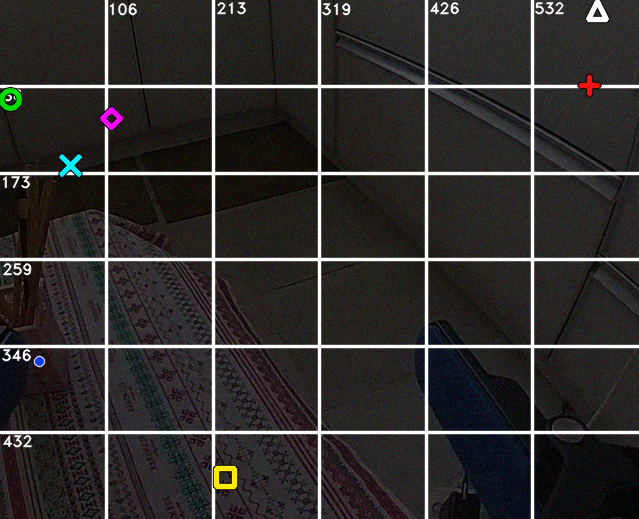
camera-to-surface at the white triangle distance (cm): 44
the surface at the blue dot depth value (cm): 42
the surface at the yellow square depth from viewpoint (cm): 40
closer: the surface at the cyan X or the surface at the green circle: surface at the green circle
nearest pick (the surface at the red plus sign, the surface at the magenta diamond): surface at the red plus sign
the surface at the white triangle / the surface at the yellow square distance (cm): 62
